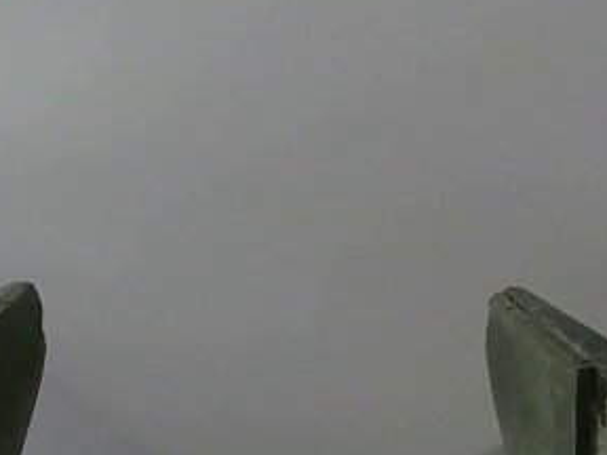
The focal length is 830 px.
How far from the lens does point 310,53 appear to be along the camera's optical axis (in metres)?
0.766

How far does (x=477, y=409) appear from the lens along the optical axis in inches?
37.35

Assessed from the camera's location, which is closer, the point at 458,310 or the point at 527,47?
the point at 527,47

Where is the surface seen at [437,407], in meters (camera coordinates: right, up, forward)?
(0.154, -0.207, 0.965)

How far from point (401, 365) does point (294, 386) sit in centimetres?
14.4

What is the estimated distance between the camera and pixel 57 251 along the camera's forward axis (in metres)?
0.998

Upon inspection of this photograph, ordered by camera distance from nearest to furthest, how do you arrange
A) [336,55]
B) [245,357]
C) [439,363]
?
[336,55], [439,363], [245,357]

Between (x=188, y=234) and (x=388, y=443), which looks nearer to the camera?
(x=188, y=234)

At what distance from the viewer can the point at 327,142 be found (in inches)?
32.00

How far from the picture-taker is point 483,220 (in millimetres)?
812

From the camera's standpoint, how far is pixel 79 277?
39.86 inches

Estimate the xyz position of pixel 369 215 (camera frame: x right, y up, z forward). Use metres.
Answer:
(0.067, 0.012, 0.847)

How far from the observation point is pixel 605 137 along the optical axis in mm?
728

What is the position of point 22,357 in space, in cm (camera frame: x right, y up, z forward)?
(-4.7, -2.2, 13.8)

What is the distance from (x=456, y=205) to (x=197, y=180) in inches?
10.77

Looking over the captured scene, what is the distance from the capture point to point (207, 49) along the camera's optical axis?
0.793m

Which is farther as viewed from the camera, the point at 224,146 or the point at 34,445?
the point at 34,445

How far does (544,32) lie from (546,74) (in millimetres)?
38

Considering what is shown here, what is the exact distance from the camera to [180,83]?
2.700 feet

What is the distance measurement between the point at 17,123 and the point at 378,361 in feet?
1.586

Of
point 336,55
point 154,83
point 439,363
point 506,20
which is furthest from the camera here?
point 439,363

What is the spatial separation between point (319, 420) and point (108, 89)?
476mm

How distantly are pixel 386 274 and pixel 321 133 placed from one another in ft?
0.570
